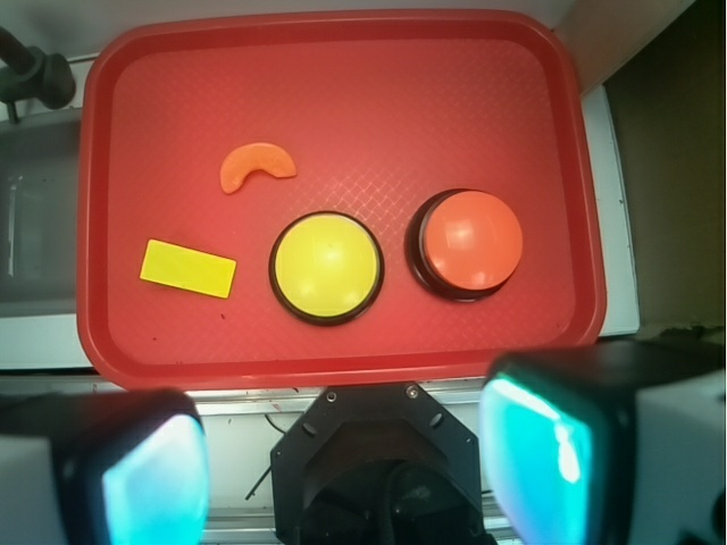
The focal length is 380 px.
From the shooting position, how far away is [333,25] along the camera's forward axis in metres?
0.30

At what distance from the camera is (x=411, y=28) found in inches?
11.98

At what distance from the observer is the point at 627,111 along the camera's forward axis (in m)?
0.29

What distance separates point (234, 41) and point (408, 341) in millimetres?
286

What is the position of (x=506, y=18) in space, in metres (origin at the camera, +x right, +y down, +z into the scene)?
(0.136, -0.220, 0.300)

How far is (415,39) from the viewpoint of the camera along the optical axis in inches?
12.21

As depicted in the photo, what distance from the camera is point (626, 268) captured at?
298 mm

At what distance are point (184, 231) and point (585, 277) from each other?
319 millimetres

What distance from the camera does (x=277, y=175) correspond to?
29.5 cm

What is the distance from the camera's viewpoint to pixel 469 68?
309 millimetres

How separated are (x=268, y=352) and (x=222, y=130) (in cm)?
18.3

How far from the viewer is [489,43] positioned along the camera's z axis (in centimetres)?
31.1

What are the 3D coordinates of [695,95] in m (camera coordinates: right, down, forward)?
(0.240, -0.125, 0.224)

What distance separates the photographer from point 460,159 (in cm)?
30.2

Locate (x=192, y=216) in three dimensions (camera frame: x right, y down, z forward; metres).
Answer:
(-0.121, -0.049, 0.295)

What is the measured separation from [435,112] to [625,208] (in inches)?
7.09

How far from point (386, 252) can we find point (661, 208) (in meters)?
0.21

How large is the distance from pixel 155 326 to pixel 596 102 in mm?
417
